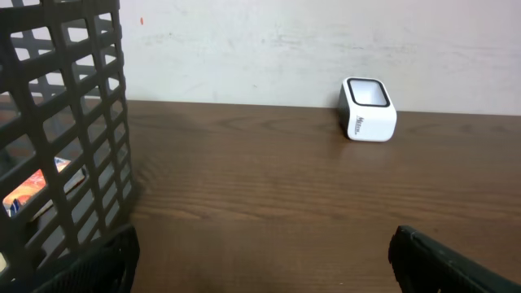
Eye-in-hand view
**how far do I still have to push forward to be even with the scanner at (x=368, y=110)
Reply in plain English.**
Projected onto the approach axis, the distance from the fingertips to the scanner at (x=368, y=110) comes to 38.0 centimetres.

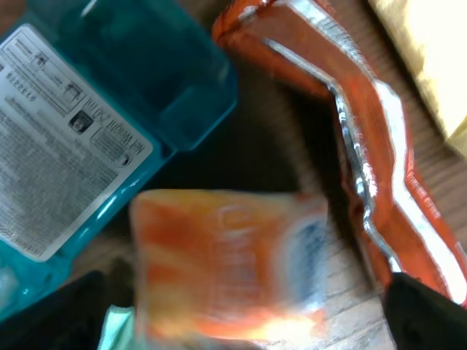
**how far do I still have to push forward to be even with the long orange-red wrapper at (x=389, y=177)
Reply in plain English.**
Projected onto the approach axis, the distance from the fingertips to the long orange-red wrapper at (x=389, y=177) comes to 3.4 centimetres.

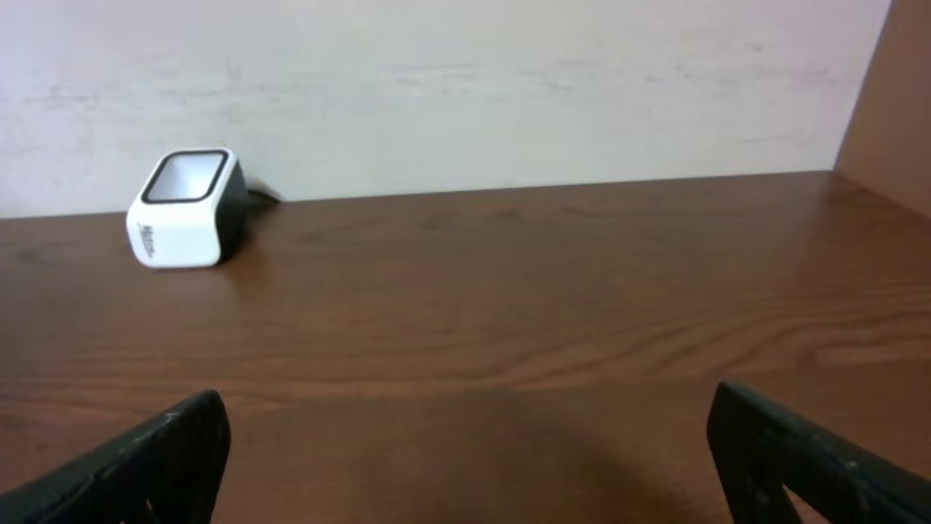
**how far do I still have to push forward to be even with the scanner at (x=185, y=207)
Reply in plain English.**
Projected onto the approach axis, the distance from the fingertips to the scanner at (x=185, y=207) comes to 35.2 centimetres.

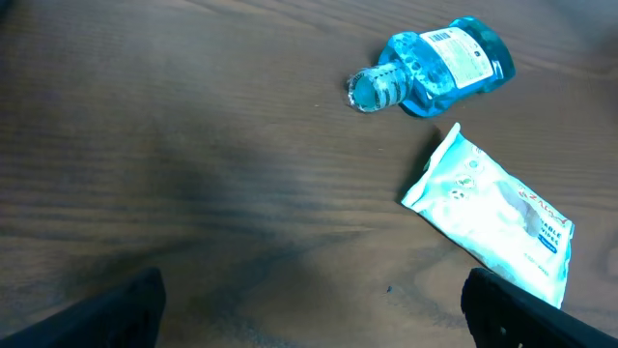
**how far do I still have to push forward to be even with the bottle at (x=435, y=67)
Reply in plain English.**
Projected onto the approach axis, the distance from the fingertips to the bottle at (x=435, y=67) comes to 18.5 centimetres.

